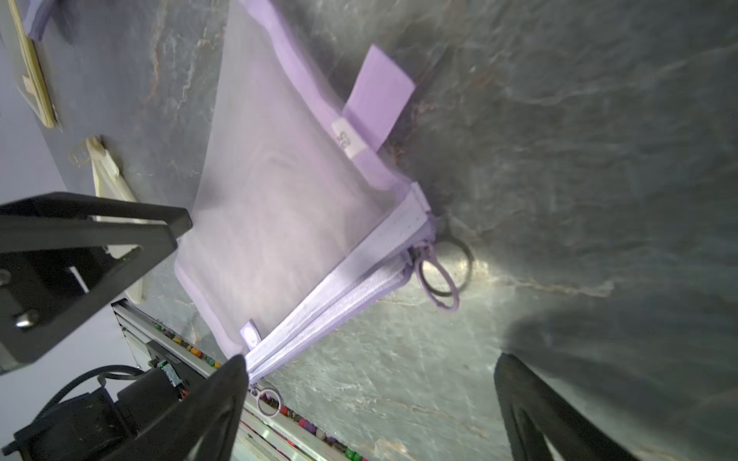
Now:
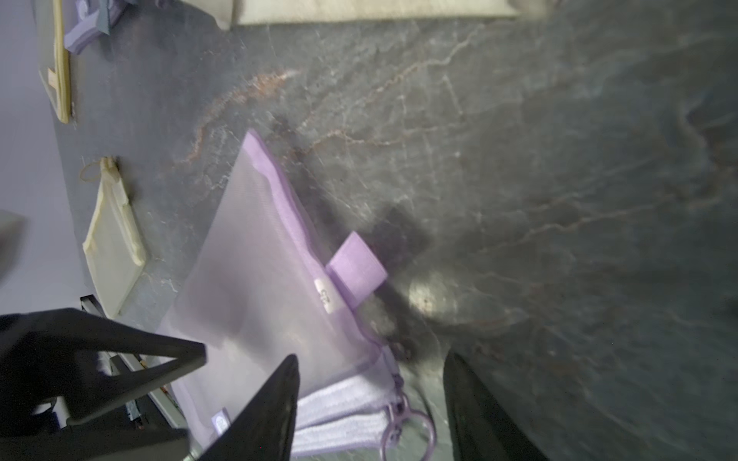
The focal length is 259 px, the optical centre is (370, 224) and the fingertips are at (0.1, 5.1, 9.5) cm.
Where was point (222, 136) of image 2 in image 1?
[173, 45]
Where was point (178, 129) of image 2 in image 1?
[138, 66]
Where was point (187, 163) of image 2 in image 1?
[153, 96]
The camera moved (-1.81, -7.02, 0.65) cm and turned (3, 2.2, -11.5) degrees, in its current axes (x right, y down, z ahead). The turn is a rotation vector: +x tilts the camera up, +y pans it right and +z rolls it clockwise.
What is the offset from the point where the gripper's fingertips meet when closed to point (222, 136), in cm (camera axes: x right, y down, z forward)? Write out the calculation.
Match in image 1: (173, 45)
Lens distortion: small
With the camera's turn undone = (173, 45) rotated by (-3, -2.2, 11.5) degrees = (203, 24)
Parallax in y = 24 - 136 = -112 px
Pixels from centre = 24 - 224 = -200 px
Depth = (focal length * move down - pixels from centre * move ahead) / parallax = (259 * (-7.02) - (-200) * 0.65) / (-112) = (-1818.18 - (-130)) / (-112) = -1688.18 / (-112) = 15.1 cm
Right of the camera ~ -8.6 cm
Down from the camera ~ -4.8 cm
From the fingertips = (right, down, depth) - fingertips = (-8.6, -4.8, 15.1) - (0.1, 5.1, 9.5) = (-8.7, -9.9, 5.6) cm
Between the fingers? no
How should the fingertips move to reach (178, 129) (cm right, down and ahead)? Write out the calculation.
Match in image 1: (138, 66)
Lens distortion: small
With the camera's turn undone = (138, 66) rotated by (-3, -2.2, 11.5) degrees = (163, 36)
Parallax in y = 36 - 129 = -93 px
Pixels from centre = 36 - 224 = -188 px
Depth = (focal length * move down - pixels from centre * move ahead) / parallax = (259 * (-7.02) - (-188) * 0.65) / (-93) = (-1818.18 - (-122.2)) / (-93) = -1695.98 / (-93) = 18.2 cm
Right of the camera ~ -13.5 cm
Down from the camera ~ -6.2 cm
From the fingertips = (right, down, depth) - fingertips = (-13.5, -6.2, 18.2) - (0.1, 5.1, 9.5) = (-13.6, -11.3, 8.7) cm
Between the fingers? no
